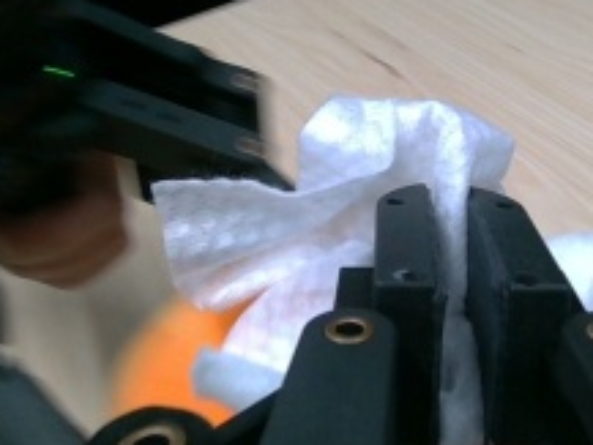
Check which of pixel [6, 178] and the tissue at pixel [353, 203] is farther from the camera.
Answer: Pixel [6, 178] is farther.
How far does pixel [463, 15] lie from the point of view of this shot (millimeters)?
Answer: The depth is 433 mm.
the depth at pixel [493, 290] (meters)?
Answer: Somewhere near 0.075 m.
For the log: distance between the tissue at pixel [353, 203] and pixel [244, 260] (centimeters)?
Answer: About 2.3 cm.
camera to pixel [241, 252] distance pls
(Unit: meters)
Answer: Maybe 0.113 m.
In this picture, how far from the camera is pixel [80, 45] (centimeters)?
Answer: Close to 17.1 cm.
